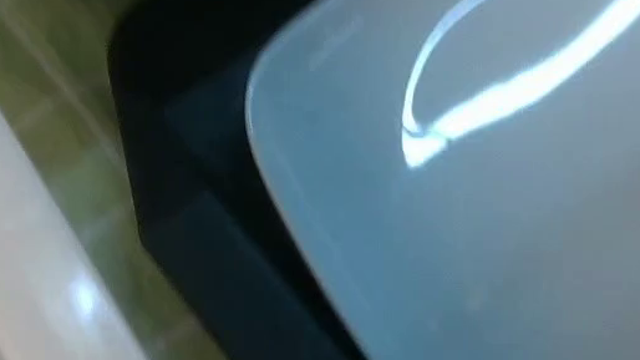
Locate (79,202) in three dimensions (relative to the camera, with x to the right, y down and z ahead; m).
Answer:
(-0.073, 0.007, 0.347)

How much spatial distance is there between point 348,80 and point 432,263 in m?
0.066

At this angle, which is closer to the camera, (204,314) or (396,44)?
(204,314)

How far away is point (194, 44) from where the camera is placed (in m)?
0.367

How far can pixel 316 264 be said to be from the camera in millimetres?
337

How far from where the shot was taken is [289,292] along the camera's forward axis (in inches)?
12.86

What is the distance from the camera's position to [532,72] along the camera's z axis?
0.386 metres

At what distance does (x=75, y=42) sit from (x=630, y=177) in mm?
189

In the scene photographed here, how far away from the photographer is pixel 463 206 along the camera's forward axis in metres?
0.363

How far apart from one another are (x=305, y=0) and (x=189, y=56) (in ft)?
0.152

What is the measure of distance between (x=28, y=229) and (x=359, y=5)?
197 millimetres

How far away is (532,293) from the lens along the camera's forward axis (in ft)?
1.172

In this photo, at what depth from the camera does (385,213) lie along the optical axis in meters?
0.357

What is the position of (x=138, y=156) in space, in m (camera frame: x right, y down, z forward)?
(-0.054, -0.007, 0.341)

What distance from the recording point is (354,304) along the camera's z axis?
1.109 feet

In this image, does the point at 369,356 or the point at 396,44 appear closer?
the point at 369,356

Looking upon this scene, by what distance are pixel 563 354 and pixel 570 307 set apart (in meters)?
0.016

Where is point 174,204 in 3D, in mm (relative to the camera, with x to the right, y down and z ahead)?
(-41, 7, 326)

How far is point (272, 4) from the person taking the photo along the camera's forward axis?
37.8cm

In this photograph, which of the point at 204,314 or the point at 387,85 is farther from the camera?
the point at 387,85

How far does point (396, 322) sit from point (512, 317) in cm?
3.8
